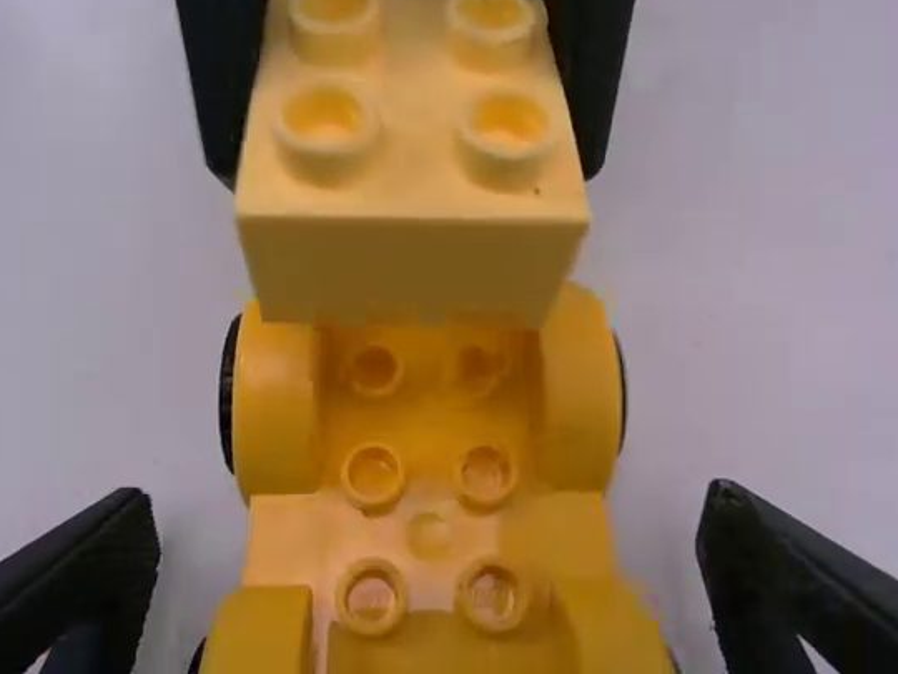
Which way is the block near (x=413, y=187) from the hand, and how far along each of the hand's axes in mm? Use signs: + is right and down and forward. -1, -55, -13
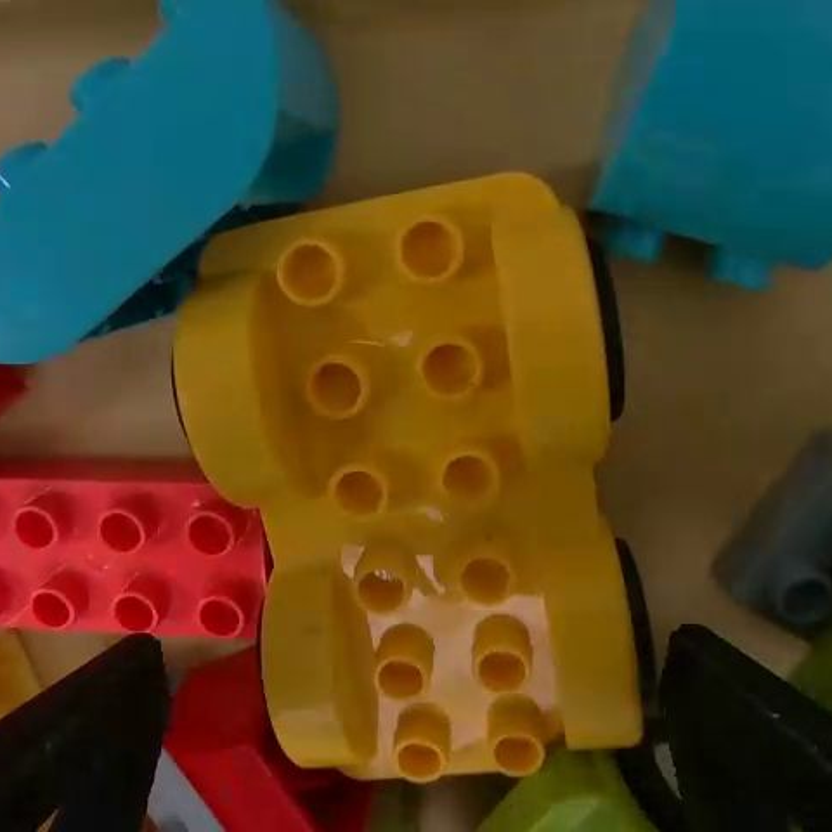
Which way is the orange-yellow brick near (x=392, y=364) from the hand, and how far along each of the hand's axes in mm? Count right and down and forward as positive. -4, -37, 22
